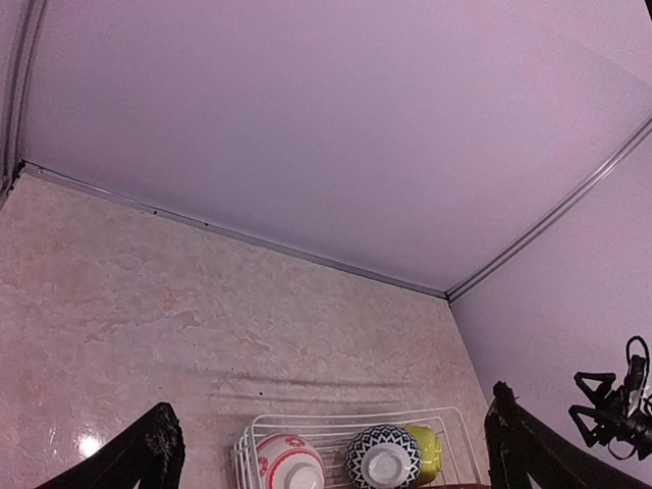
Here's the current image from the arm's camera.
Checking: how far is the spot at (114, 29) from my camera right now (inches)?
About 14.2 inches
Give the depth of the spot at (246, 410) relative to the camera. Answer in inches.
About 18.4 inches
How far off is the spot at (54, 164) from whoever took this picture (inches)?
About 19.2 inches
